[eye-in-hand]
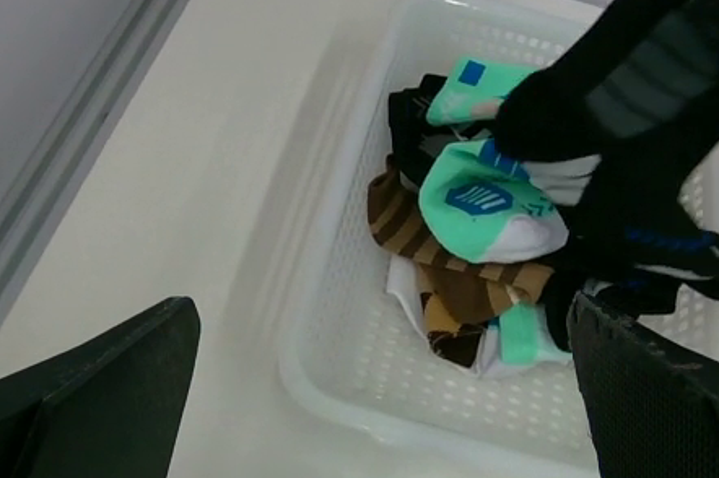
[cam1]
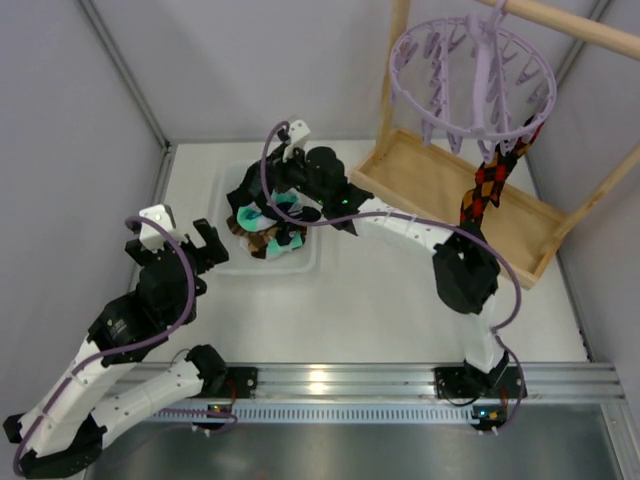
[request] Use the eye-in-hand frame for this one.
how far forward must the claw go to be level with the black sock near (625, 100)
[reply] ~163 mm
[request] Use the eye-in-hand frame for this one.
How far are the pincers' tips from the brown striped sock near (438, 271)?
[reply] ~308 mm
